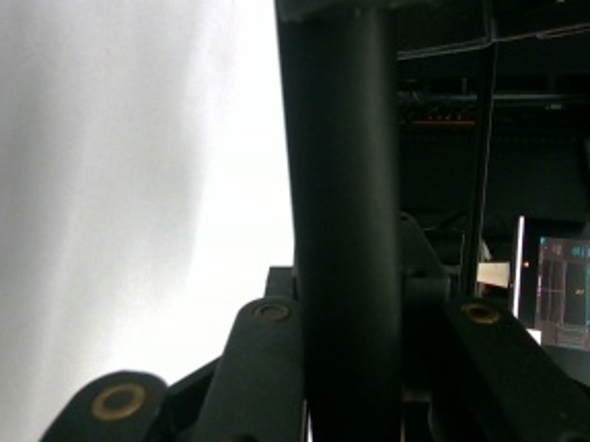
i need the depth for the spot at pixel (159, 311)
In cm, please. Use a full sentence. The spot at pixel (159, 311) sits 17.0 cm from the camera.
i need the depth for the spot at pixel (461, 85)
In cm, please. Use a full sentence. The spot at pixel (461, 85) sits 181.0 cm from the camera.
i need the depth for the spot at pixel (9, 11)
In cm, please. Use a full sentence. The spot at pixel (9, 11) sits 11.1 cm from the camera.
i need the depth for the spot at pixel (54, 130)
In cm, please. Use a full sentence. The spot at pixel (54, 130) sits 12.5 cm from the camera.
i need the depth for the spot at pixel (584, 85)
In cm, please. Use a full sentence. The spot at pixel (584, 85) sits 159.8 cm from the camera.
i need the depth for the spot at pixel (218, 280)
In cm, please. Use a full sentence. The spot at pixel (218, 280) sits 20.7 cm from the camera.
